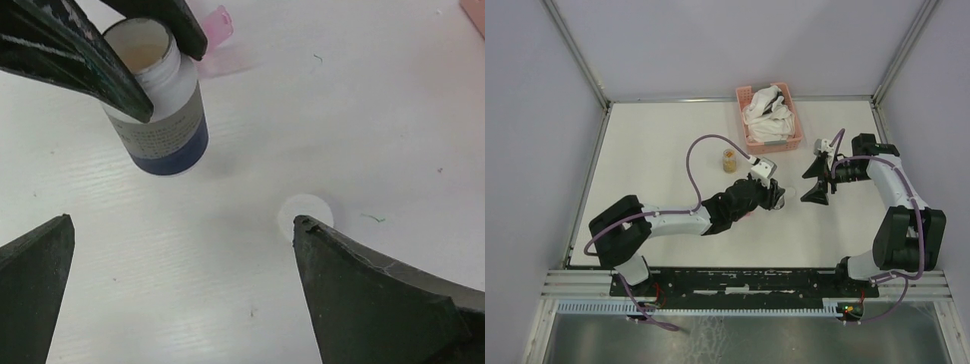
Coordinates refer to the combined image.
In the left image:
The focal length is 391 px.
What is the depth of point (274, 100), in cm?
31.6
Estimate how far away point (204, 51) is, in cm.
18.1
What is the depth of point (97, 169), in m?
0.332
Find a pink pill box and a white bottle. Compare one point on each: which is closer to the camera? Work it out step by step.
Pink pill box: at (220, 23), depth ≈ 30.0 cm
White bottle: at (158, 99), depth ≈ 17.1 cm
Depths: 17.1 < 30.0
Closer: white bottle
